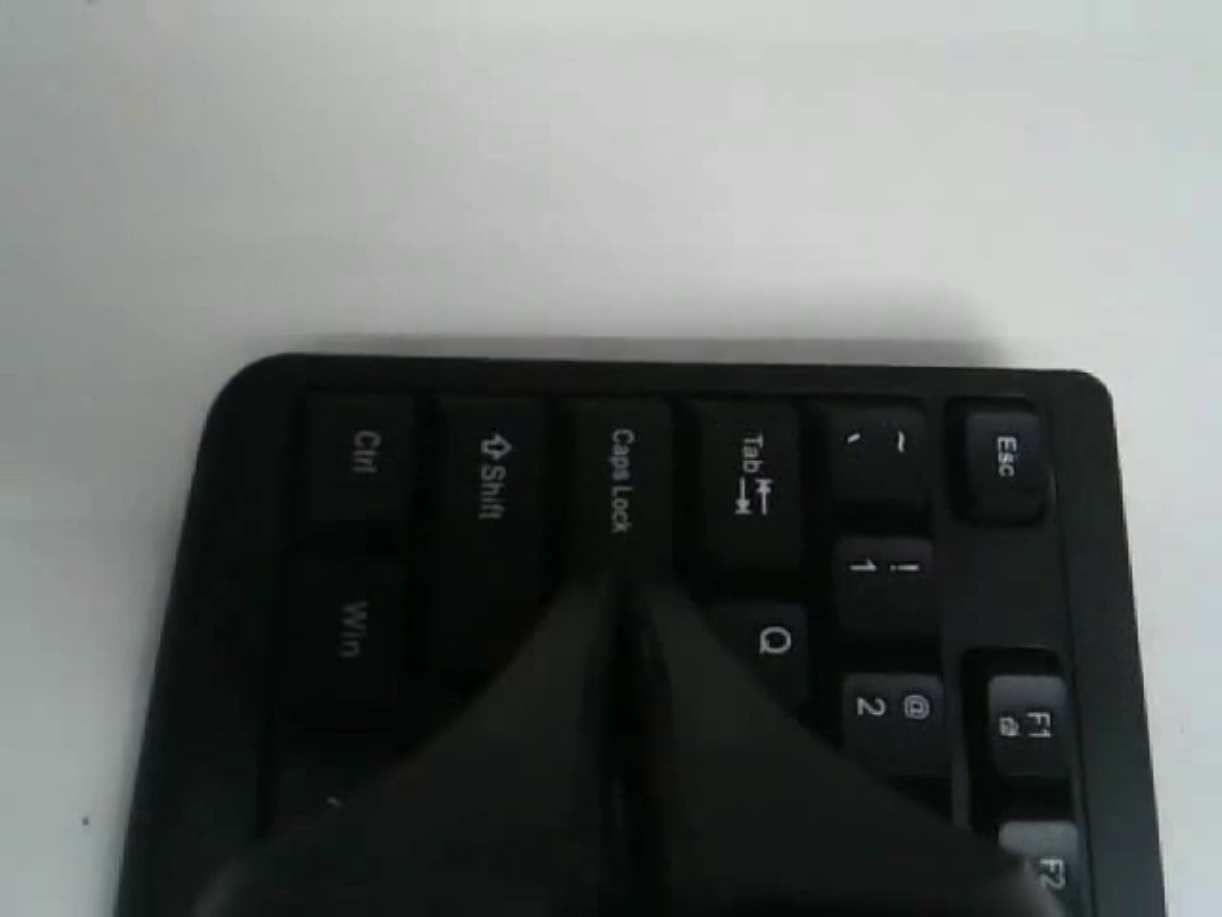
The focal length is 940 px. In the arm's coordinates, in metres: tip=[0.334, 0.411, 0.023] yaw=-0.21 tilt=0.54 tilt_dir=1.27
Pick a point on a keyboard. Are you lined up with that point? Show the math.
Keyboard: pixel (631, 497)
Going straight down, the gripper lands at: (603, 663)
Error right in the image: about 0.003 m
Error up in the image: about 0.025 m
Image right, in the arm's axes = (cos(yaw), sin(yaw)) = (cos(-0.21), sin(-0.21)) = (0.978, -0.208)
Image up, in the arm's axes = (-sin(yaw), cos(yaw)) = (0.208, 0.978)
Move = error right * image right + error up * image up = 0.003 * (0.978, -0.208) + 0.025 * (0.208, 0.978) = (0.008, 0.024) m
Target = tip + move = (0.334, 0.411) + (0.008, 0.024) = (0.342, 0.435) m
Distance to move = sqrt(0.008^2 + 0.024^2) = 0.025 m
Lined up (within 0.02 m)? 0.025 >= 0.02, so no
